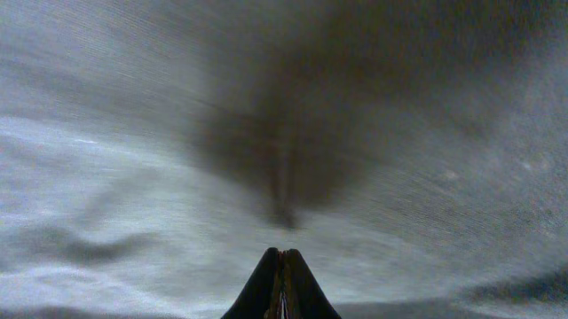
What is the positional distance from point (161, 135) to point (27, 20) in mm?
45

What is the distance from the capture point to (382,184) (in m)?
0.086

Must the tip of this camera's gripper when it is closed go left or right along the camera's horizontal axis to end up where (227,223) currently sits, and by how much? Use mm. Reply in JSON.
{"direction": "left", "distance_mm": 21}

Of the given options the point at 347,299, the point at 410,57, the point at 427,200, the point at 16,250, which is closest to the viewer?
the point at 410,57

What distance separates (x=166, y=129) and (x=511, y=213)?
0.350ft

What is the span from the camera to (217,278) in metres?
0.142

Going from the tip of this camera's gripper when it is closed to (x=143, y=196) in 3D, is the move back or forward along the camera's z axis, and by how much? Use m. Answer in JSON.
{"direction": "forward", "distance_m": 0.019}

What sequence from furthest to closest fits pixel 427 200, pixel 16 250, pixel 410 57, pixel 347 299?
pixel 16 250, pixel 347 299, pixel 427 200, pixel 410 57

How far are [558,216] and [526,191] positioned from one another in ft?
0.045

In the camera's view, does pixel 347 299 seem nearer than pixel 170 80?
No

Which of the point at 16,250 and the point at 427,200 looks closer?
the point at 427,200

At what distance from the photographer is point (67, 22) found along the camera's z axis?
0.249 feet

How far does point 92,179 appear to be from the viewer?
11.5 centimetres

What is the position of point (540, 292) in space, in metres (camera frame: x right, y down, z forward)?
(0.090, 0.047, 0.100)

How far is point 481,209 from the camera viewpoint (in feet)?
0.275

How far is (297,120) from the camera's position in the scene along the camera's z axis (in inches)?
3.11

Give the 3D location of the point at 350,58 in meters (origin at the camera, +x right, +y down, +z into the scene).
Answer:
(0.016, -0.023, 0.066)

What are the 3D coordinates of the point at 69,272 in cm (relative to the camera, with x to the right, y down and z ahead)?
(-13.2, 7.1, 17.8)

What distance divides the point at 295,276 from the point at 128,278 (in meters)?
0.137

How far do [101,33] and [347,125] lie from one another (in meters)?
0.070

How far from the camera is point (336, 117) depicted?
76 mm

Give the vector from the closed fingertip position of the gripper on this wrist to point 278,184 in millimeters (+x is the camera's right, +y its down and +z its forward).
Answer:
(-1, -26, 0)

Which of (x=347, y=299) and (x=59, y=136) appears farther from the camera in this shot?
(x=347, y=299)

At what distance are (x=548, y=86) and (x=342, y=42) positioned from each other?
4.5 cm

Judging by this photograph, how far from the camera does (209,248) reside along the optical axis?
12.7 centimetres

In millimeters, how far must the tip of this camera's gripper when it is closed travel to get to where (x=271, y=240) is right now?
19

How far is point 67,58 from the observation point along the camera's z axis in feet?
0.272
